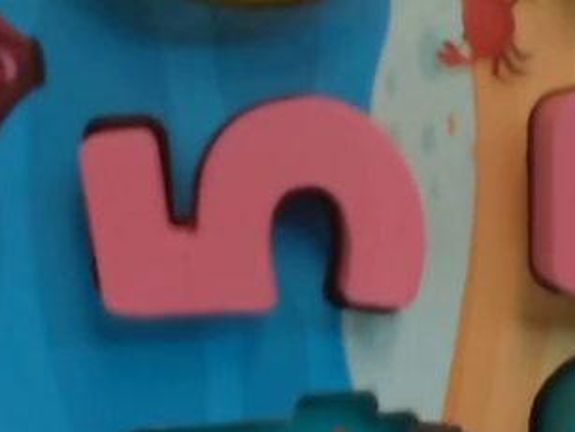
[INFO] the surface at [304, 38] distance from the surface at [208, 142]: 0.016 m
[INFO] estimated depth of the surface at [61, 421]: 0.138 m
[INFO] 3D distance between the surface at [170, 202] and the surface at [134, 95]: 0.013 m
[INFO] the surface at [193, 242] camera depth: 0.128 m
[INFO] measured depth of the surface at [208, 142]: 0.132 m
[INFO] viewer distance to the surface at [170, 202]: 0.132 m
